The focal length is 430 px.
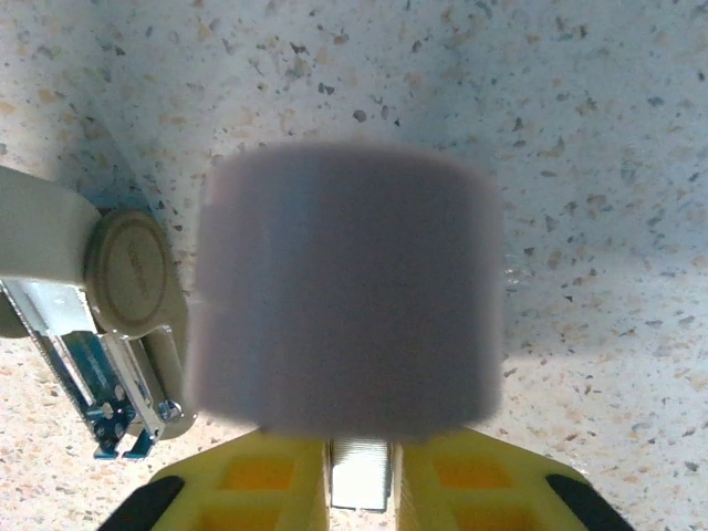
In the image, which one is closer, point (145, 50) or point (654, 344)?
point (145, 50)

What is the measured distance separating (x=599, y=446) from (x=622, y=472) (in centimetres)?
1.3

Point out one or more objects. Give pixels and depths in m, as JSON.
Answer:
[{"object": "pale ribbed staple strip", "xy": [360, 476], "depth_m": 0.092}, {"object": "blurred grey block", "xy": [343, 288], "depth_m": 0.064}]

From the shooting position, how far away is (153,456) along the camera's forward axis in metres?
0.13

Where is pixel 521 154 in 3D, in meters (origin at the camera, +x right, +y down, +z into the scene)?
(0.032, -0.022, 0.083)

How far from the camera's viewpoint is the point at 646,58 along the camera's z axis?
74 mm

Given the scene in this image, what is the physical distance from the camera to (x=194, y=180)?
0.09m

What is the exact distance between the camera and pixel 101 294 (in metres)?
0.07

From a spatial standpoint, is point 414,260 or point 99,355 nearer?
point 414,260

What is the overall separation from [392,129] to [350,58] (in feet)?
0.05

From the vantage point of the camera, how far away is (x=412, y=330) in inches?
2.65

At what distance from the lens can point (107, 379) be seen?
9.8 centimetres

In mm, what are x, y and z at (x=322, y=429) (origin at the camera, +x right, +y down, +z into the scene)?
(-5, 25, 67)

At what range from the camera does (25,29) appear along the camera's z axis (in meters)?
0.08

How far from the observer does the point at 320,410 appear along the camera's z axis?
0.07 m

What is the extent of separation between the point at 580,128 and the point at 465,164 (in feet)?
0.07

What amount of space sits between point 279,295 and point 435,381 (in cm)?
2.9

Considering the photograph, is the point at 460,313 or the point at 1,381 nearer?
the point at 460,313
